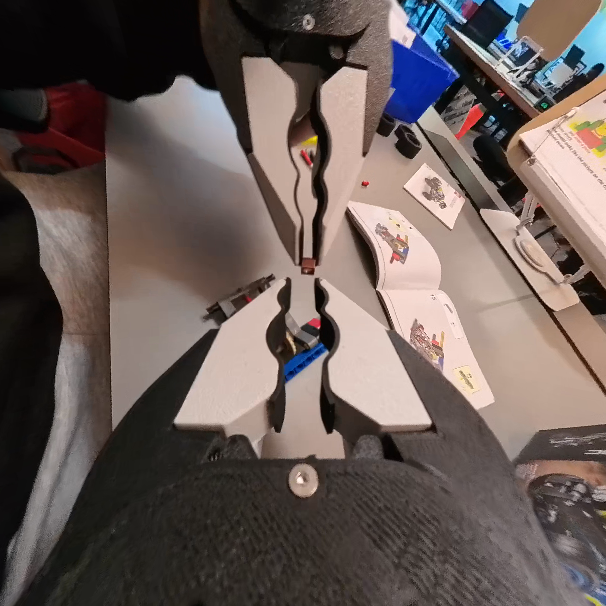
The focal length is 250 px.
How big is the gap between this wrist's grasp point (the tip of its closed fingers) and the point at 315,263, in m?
0.013

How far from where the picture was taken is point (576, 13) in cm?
122.6

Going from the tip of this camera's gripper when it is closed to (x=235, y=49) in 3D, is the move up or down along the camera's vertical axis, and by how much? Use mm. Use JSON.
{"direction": "up", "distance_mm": 104}

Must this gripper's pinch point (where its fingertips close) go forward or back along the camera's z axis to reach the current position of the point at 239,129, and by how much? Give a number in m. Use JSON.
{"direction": "back", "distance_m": 0.026}

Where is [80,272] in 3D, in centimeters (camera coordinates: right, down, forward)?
(-18.1, -2.5, 20.7)

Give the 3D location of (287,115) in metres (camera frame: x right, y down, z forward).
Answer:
(-0.008, -0.095, 0.129)

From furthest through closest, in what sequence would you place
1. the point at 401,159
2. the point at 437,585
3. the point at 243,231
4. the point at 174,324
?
1. the point at 401,159
2. the point at 243,231
3. the point at 174,324
4. the point at 437,585

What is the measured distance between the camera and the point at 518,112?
4.876 ft

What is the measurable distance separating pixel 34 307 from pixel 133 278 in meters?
0.052

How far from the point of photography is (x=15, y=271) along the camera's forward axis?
14.3cm

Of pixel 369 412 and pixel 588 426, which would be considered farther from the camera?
pixel 588 426

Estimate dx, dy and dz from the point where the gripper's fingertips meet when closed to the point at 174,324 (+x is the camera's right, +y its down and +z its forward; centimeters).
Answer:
(-8.6, 2.9, 1.7)

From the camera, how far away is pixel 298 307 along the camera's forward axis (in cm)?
21.8

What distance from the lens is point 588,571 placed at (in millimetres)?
132

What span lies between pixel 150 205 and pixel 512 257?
0.553 m

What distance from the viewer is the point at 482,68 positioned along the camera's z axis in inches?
58.84

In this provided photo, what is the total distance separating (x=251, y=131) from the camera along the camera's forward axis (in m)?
0.128

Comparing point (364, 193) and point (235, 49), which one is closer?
point (235, 49)

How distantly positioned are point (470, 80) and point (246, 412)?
2.461 metres

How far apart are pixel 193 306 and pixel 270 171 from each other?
0.345ft

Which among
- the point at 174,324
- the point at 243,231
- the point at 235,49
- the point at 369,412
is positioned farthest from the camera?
the point at 243,231

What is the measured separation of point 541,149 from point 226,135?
18.20 inches

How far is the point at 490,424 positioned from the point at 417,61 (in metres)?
0.574

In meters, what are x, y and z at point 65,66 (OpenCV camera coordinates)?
(-0.168, -0.167, 0.180)

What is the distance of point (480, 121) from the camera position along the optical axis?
10.470 ft

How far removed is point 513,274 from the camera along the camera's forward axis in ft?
1.416

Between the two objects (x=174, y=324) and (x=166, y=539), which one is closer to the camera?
(x=166, y=539)
